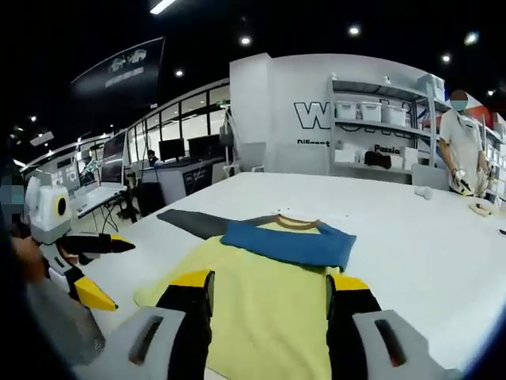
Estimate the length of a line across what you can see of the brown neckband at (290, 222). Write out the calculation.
Actual size ≈ 11.8 cm
Endpoints: (275, 220), (316, 226)
Size in pixels = √((316 - 275)² + (226 - 220)²) = 41 px
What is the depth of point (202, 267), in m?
0.304
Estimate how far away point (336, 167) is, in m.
2.197
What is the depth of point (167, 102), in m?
3.753
